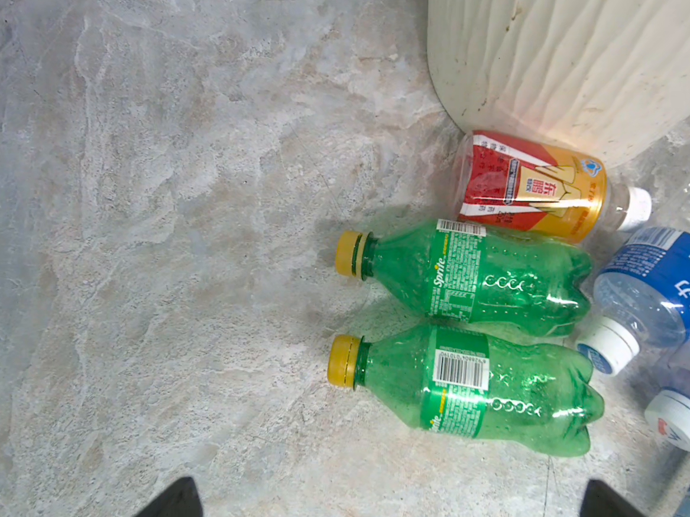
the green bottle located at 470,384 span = 0.161 metres
